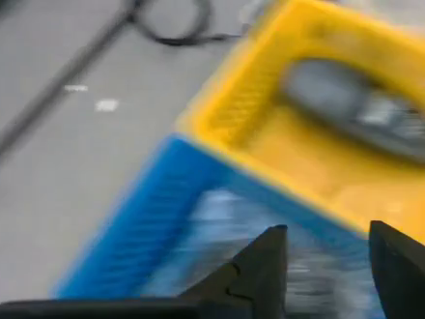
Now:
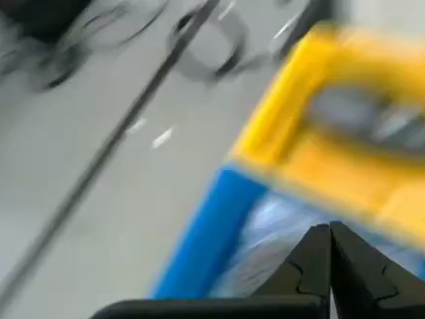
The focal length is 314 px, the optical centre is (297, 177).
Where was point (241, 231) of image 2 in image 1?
[188, 218]
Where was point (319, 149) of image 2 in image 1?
[290, 132]
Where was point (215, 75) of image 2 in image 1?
[177, 43]
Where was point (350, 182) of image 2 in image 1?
[322, 174]
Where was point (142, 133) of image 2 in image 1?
[85, 94]
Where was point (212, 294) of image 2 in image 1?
[142, 293]
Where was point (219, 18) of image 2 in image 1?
out of view
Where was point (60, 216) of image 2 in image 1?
out of view
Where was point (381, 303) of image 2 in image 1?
on the gripper
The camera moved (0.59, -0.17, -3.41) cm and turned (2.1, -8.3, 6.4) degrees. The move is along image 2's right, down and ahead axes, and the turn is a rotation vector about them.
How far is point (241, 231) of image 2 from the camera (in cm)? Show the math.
In image 1: (188, 218)
Lens distortion: small
Without the rotation = (188, 218) rotated by (-2.1, 8.3, -6.4) degrees = (242, 237)
Disparity in y = 237 - 231 = 6 px, too small to triangulate
Depth ~ 22.6 cm
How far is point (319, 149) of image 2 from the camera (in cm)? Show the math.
In image 1: (290, 132)
Lens distortion: small
Without the rotation = (290, 132) rotated by (-2.1, 8.3, -6.4) degrees = (331, 142)
Disparity in x = 331 - 319 = 12 px
Pixels from centre = 331 - 297 = 34 px
Depth = (focal length * move right - pixels from centre * move ahead) / disparity = (314 * 0.59 - 34 * (-3.41)) / 12 = (185.26 - (-115.94)) / 12 = 301.2 / 12 = 25.1 cm
